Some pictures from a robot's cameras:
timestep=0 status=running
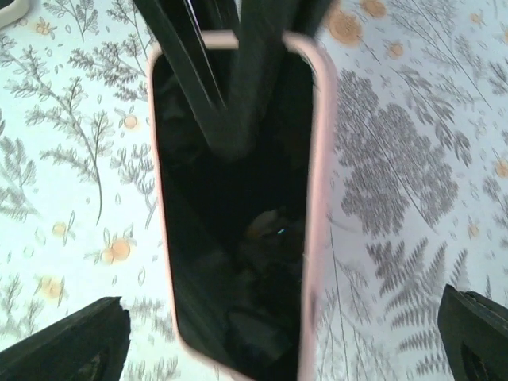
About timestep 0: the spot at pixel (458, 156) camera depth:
28.5 cm.
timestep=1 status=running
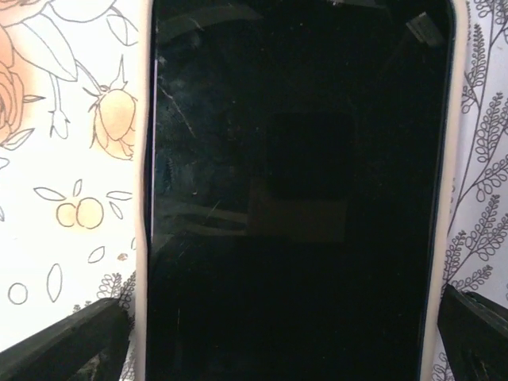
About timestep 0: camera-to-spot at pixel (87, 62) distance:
26.7 cm.
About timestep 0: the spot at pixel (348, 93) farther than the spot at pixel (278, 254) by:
15.9 cm.
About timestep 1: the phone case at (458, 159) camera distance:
8.8 cm.
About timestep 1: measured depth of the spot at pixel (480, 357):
7.8 cm.
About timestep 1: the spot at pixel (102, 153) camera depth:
9.7 cm.
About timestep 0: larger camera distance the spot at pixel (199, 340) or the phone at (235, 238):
The spot at pixel (199, 340).
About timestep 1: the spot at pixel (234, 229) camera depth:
8.9 cm.
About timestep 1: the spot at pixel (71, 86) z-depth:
9.6 cm.
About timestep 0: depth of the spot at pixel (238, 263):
13.8 cm.
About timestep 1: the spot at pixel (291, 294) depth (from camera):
8.9 cm.
